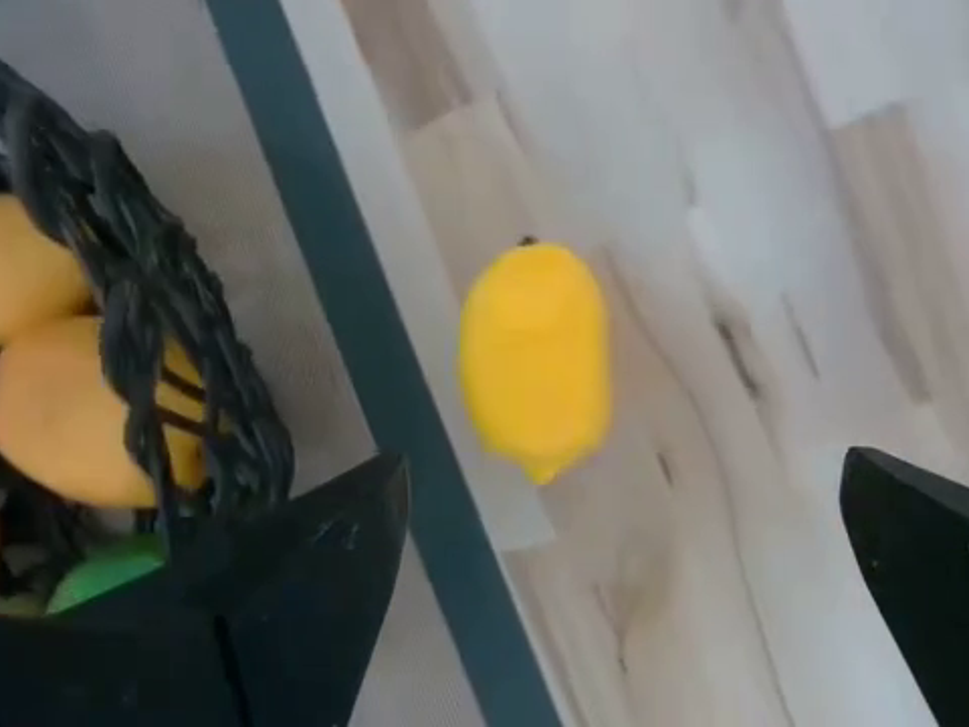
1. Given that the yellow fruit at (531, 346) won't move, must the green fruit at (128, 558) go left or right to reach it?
Right
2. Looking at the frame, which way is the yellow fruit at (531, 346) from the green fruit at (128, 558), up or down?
Up
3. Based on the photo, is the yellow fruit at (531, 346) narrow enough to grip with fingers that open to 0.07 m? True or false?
True
